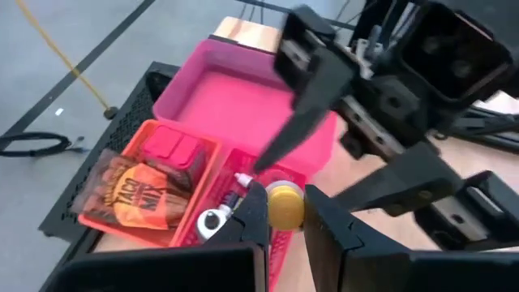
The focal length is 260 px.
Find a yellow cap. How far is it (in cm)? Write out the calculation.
Position in the image: (285, 199)
Endpoints: (285, 186), (285, 229)
Size in the image = 229 - 186 = 43 px
Actual size ≈ 1.6 cm
Depth = focal length * actual size / size in the image = 260 * 1.6 / 43 = 9.7 cm
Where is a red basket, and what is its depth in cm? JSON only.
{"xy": [240, 159], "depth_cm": 35.9}
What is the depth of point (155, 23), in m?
1.89
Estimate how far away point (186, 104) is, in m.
0.44
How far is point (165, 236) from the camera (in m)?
0.31
